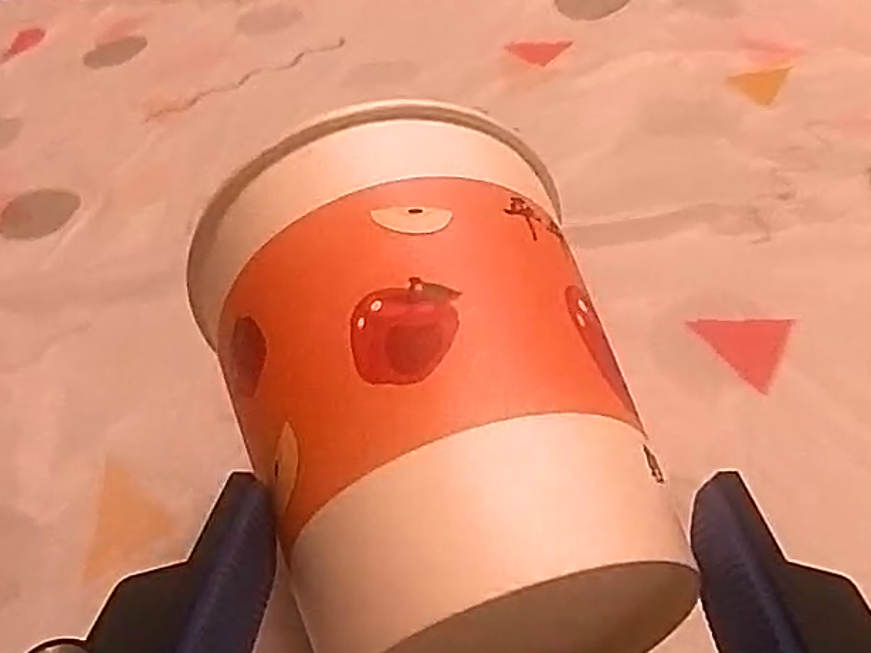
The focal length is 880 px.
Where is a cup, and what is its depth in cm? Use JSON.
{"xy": [484, 544], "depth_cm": 8.9}
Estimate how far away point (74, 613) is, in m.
0.158
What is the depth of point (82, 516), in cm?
17.8
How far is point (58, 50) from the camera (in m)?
0.388
